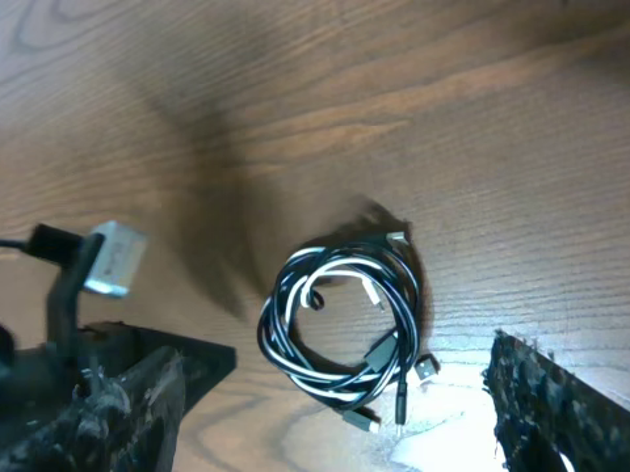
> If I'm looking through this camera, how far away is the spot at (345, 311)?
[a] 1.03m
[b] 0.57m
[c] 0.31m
c
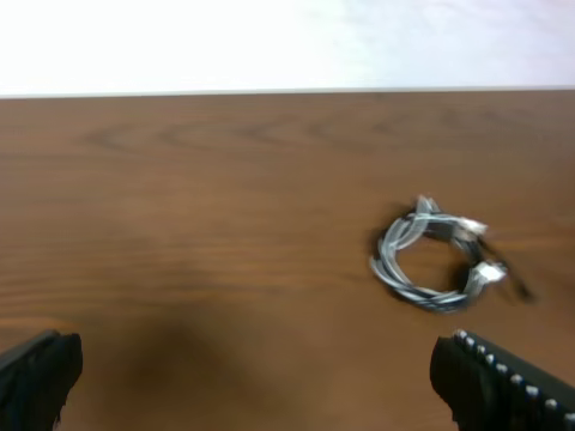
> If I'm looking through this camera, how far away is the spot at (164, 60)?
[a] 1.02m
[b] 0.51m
b
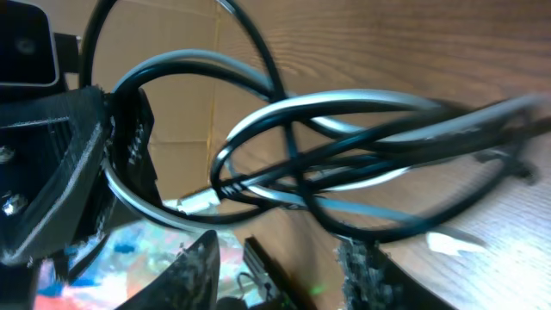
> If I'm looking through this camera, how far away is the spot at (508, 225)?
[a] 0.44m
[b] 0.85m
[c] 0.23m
c
